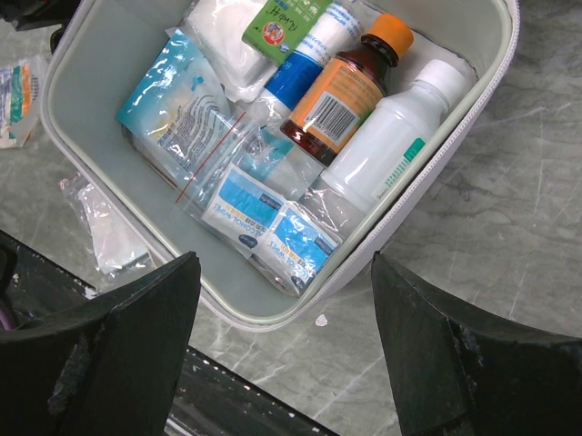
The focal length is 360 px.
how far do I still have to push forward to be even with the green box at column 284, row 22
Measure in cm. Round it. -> 18
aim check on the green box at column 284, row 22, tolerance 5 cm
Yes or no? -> yes
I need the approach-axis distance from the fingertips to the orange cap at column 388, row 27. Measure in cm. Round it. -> 15
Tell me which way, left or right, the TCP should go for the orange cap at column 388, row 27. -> right
